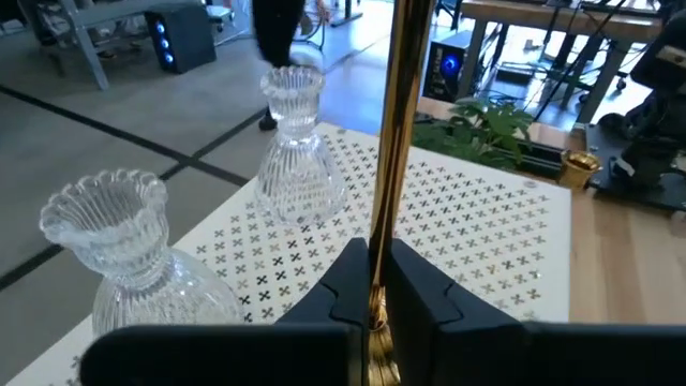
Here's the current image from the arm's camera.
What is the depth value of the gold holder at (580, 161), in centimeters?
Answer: 31 centimeters
